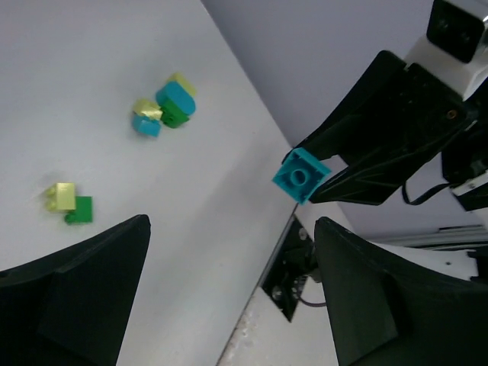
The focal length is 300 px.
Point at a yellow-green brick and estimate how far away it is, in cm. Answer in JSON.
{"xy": [62, 194], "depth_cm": 33.6}
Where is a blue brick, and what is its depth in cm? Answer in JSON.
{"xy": [302, 173], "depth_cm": 22.8}
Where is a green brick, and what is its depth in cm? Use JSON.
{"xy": [81, 215], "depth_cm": 34.6}
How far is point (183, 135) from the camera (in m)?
0.52
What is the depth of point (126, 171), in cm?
42.9
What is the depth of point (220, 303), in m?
0.50
